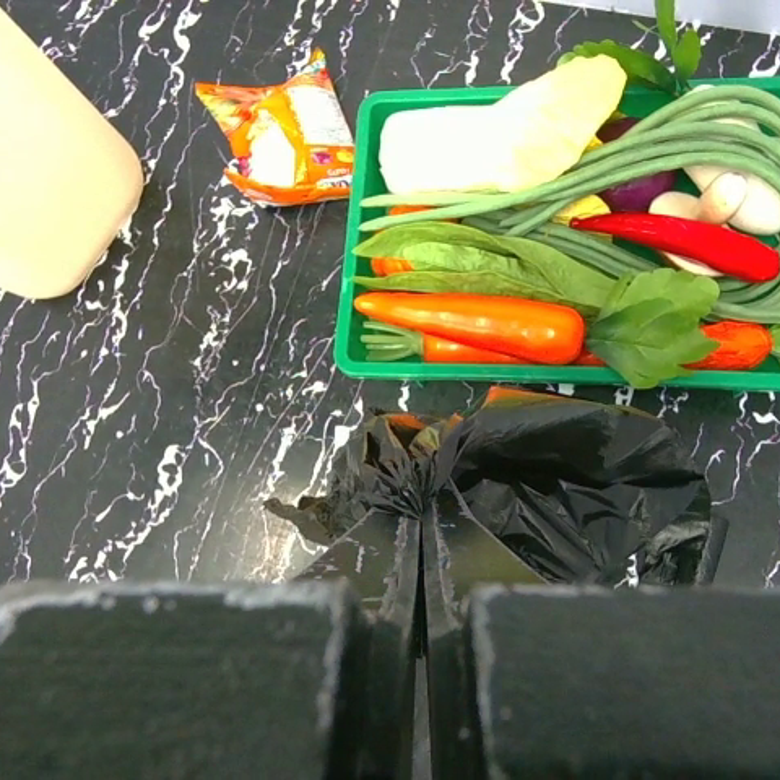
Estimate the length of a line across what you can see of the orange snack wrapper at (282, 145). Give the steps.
Physical size ≈ 11.1 cm
Edges: (266, 87), (299, 204)
Apparent size = √((299 − 266)² + (204 − 87)²) = 122 px
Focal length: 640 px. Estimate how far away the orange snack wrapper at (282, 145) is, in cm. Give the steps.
Distance = focal length × physical size ÷ apparent size = 640 × 11.1 ÷ 122 = 58.2 cm
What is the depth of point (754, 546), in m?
0.48
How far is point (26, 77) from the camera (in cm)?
46.4
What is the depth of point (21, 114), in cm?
46.9
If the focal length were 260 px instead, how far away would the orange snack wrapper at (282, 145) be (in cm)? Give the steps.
Distance = focal length × physical size ÷ apparent size = 260 × 11.1 ÷ 122 = 23.7 cm
